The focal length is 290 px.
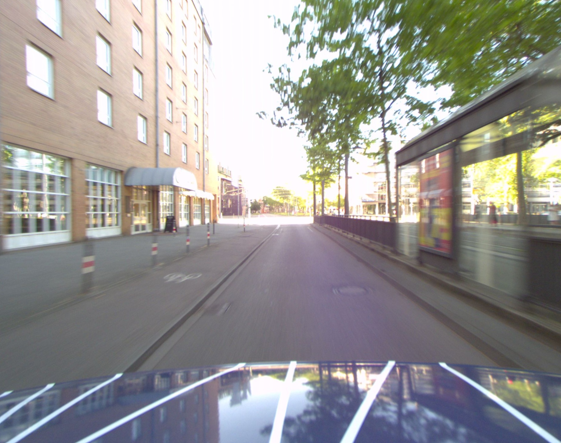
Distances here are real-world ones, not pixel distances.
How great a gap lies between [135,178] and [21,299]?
12619 millimetres

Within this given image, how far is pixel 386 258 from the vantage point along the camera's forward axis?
7.56m

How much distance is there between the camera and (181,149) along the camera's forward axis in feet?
84.5

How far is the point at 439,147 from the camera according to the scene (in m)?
4.93

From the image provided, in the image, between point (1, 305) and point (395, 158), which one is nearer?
point (1, 305)

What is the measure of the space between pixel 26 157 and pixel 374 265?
12.9m

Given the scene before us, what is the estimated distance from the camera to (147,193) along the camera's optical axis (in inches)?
800

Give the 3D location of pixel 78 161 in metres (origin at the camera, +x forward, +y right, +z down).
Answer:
(13.49, -9.03, -2.73)

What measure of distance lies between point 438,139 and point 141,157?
18.5m

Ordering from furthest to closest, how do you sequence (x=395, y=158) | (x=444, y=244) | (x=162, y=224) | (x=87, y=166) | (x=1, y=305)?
(x=162, y=224), (x=87, y=166), (x=395, y=158), (x=1, y=305), (x=444, y=244)

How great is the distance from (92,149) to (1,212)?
5.39 meters

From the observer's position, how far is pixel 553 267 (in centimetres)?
271

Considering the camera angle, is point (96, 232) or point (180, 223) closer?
point (96, 232)

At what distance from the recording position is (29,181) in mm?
13192

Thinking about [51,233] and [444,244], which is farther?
[51,233]

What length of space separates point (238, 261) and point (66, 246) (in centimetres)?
829

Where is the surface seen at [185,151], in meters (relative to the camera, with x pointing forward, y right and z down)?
(27.36, -8.76, -6.57)

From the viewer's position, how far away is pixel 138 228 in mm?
21309

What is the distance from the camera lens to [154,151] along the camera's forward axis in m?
20.7

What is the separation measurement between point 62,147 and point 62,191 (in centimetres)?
192

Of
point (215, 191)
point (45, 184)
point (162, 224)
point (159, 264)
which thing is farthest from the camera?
point (215, 191)

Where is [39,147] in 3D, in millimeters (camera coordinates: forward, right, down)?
(11445, -9110, -2826)

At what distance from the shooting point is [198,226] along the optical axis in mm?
28633
